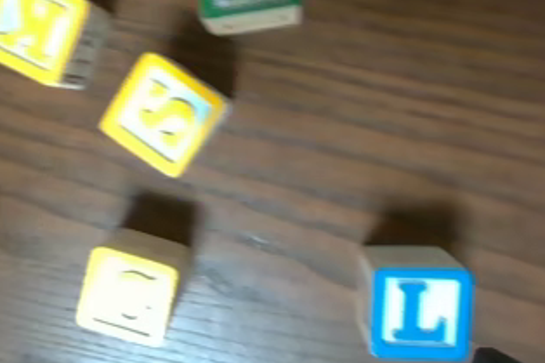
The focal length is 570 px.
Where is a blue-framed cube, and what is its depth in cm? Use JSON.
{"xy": [419, 285], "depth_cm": 17.7}
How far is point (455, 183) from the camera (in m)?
0.200
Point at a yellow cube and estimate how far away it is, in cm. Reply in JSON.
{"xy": [164, 115], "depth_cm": 17.9}
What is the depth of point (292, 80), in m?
0.202
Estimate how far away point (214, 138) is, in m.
0.208
